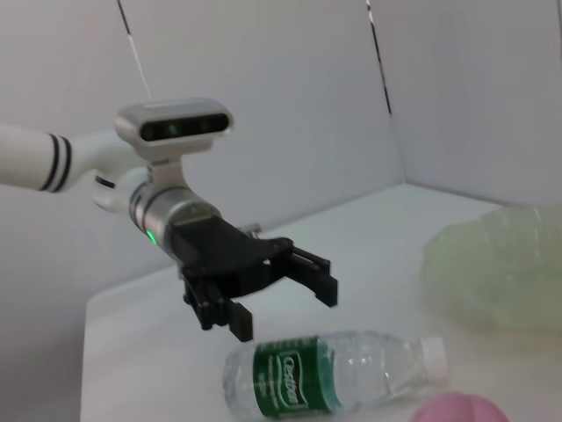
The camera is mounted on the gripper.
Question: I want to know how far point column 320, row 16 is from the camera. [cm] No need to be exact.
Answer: 89 centimeters

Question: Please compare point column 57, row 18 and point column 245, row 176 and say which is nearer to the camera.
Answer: Point column 57, row 18

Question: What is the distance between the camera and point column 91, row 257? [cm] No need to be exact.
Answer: 85 centimeters

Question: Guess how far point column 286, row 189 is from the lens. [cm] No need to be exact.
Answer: 94 centimeters

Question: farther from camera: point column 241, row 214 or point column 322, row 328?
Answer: Point column 241, row 214

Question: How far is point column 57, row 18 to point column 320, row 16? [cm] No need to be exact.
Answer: 41 centimeters

